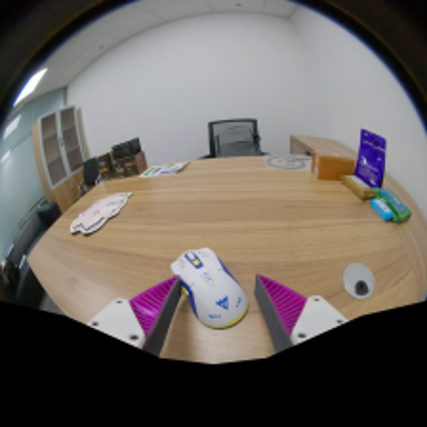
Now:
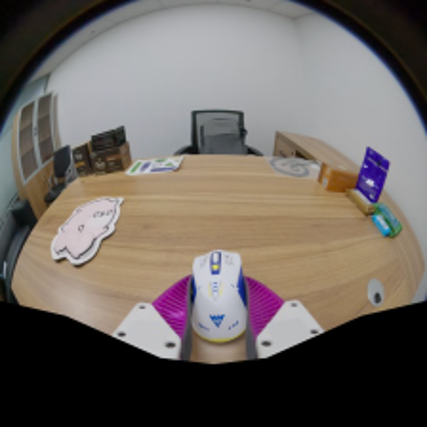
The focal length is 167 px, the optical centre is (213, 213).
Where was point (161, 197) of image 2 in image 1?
[159, 190]
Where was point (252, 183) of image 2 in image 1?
[239, 177]
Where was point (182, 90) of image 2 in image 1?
[198, 103]
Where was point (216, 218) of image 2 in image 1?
[194, 202]
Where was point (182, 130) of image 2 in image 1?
[203, 141]
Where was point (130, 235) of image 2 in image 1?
[128, 215]
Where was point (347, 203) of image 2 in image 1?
[342, 189]
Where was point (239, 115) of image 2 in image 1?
[252, 122]
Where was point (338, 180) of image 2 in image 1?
[330, 166]
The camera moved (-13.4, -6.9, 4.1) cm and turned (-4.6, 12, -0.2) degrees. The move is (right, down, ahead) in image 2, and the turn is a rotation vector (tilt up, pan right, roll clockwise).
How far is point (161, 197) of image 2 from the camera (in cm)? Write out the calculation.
Match in image 1: (159, 190)
Lens distortion: small
With the camera's turn undone = (159, 190) rotated by (4.6, -12, 0.2) degrees = (116, 173)
Disparity in x = 116 - 161 = -45 px
Pixels from centre = 116 - 213 = -97 px
Depth = (focal length * move right - pixels from centre * move ahead) / disparity = (167 * (-13.4) - (-97) * 4.1) / (-45) = (-2237.8 - (-397.7)) / (-45) = -1840.1 / (-45) = 40.9 cm
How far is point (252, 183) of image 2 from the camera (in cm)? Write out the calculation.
Match in image 1: (239, 177)
Lens distortion: small
With the camera's turn undone = (239, 177) rotated by (4.6, -12, 0.2) degrees = (204, 163)
Disparity in x = 204 - 252 = -48 px
Pixels from centre = 204 - 213 = -9 px
Depth = (focal length * move right - pixels from centre * move ahead) / disparity = (167 * (-13.4) - (-9) * 4.1) / (-48) = (-2237.8 - (-36.9)) / (-48) = -2200.9 / (-48) = 45.9 cm
